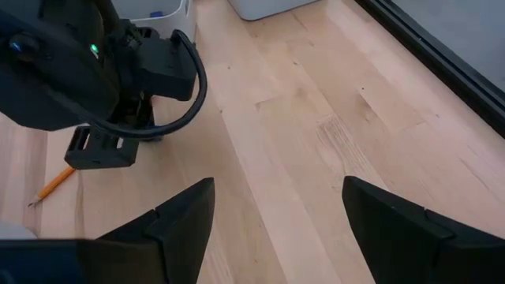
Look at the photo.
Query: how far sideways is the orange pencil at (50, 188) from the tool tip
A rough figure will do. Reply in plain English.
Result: To line the gripper up with the orange pencil at (50, 188), it needs to move 0.25 m to the left.
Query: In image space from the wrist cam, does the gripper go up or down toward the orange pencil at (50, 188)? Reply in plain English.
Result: Aiming the end effector at the orange pencil at (50, 188) requires, in the camera image, a move down.
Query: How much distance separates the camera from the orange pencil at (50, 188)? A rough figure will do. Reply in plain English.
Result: From where the picture was taken, the orange pencil at (50, 188) is about 0.30 m away.
